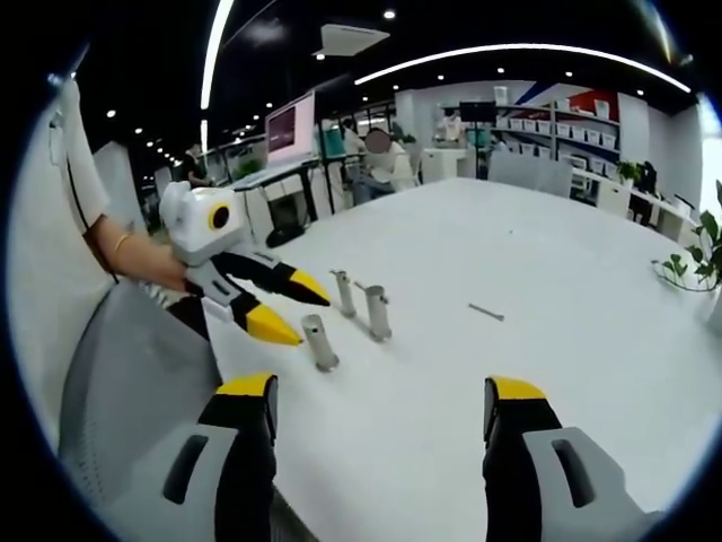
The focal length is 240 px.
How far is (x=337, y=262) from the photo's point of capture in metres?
0.439

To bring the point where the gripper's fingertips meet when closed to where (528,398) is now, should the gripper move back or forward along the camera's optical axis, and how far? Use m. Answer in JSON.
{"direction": "back", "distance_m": 0.021}

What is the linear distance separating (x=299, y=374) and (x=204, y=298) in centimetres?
12.6

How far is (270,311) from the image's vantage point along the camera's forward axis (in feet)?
0.609

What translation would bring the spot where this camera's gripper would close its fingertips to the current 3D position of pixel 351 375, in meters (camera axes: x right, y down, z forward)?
(-0.026, 0.040, 0.102)

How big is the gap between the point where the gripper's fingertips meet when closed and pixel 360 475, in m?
0.095

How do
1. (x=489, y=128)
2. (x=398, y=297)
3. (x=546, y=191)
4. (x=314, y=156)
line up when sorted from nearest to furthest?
1. (x=398, y=297)
2. (x=314, y=156)
3. (x=546, y=191)
4. (x=489, y=128)

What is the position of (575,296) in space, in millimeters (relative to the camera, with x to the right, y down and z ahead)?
(308, 32, 266)

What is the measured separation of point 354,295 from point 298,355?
0.410 ft

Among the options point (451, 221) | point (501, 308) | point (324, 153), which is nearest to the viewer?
point (501, 308)

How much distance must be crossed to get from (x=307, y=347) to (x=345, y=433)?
0.120 m

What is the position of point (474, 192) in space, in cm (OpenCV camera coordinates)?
(38.2, -31.1, 80.7)

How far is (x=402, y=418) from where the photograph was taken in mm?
180

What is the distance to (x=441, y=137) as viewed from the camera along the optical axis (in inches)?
176.85

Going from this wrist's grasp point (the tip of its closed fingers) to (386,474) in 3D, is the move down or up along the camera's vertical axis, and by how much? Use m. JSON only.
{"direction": "down", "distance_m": 0.092}

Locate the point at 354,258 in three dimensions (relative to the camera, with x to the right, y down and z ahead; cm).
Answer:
(-3.4, -3.3, 44.9)

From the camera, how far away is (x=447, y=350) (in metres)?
0.238

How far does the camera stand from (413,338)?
10.31 inches

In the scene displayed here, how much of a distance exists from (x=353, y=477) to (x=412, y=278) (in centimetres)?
28.6

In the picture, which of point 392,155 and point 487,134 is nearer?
point 392,155

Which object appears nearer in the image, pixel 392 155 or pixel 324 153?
pixel 324 153

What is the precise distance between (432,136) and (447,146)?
0.952 m

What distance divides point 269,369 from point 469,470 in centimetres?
22.7

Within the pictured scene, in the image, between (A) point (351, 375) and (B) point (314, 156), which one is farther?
(B) point (314, 156)

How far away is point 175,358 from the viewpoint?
202 mm

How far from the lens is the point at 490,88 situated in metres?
3.699

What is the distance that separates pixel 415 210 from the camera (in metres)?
0.656
